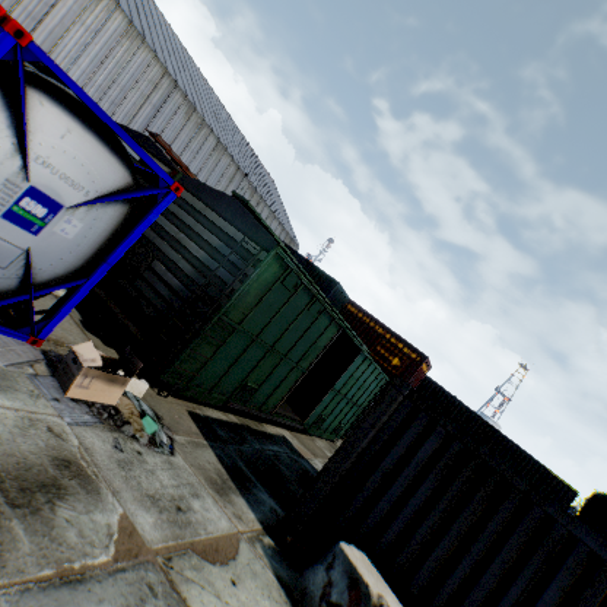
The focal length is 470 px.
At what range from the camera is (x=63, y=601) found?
11.6ft

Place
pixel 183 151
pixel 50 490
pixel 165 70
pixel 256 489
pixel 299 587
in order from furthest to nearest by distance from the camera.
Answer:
pixel 183 151 → pixel 165 70 → pixel 256 489 → pixel 299 587 → pixel 50 490

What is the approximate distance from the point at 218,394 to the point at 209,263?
3027 mm

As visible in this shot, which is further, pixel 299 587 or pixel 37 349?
pixel 37 349

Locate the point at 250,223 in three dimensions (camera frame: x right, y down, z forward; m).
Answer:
(-1.06, -1.60, 9.08)

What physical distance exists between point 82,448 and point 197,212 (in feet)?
18.2

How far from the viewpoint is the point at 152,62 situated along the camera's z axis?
3392 centimetres

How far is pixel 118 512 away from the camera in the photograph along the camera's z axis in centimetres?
488

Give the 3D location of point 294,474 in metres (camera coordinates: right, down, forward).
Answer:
(-0.23, 3.85, 11.01)

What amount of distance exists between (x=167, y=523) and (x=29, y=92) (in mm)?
4906

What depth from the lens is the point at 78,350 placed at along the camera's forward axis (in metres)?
6.26

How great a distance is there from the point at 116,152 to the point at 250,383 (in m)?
6.43

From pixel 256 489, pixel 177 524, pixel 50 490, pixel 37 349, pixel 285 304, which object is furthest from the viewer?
pixel 285 304

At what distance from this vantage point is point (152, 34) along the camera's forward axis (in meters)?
35.8

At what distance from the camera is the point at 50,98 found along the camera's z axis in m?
5.04

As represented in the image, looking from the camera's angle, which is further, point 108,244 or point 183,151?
point 183,151

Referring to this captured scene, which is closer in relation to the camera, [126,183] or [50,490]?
[50,490]

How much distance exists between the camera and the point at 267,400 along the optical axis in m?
12.3

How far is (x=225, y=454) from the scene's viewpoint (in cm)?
872

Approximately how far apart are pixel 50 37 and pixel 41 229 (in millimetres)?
29726

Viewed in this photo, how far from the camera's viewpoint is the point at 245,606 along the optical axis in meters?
5.18

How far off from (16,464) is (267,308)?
584 cm

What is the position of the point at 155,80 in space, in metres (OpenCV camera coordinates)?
(-11.51, -17.32, 34.91)
